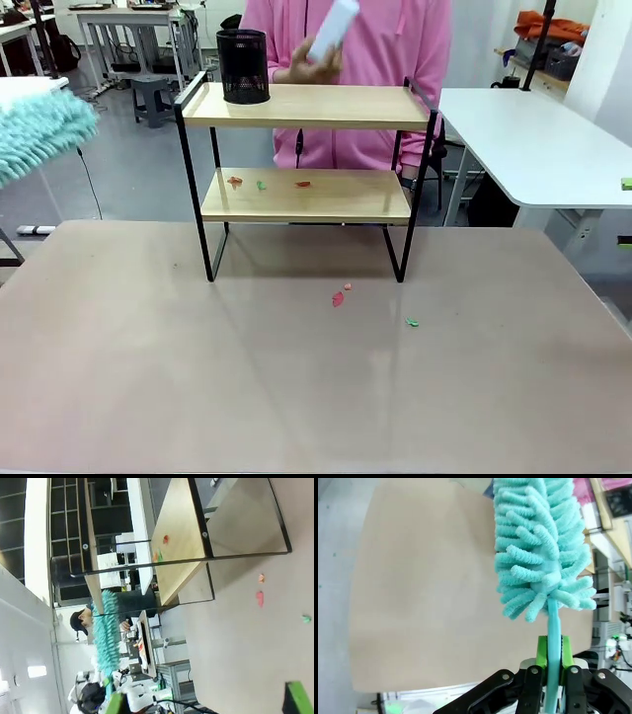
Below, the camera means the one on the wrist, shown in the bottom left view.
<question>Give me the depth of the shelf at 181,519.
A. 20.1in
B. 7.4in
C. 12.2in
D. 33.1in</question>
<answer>A</answer>
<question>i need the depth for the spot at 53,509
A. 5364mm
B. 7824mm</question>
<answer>A</answer>
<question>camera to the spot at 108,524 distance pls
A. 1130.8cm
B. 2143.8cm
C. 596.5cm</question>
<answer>C</answer>
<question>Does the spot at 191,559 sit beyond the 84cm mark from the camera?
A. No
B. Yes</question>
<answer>A</answer>
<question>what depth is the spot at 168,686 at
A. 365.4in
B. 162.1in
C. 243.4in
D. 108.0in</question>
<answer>D</answer>
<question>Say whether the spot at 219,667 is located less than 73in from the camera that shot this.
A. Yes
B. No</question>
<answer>A</answer>
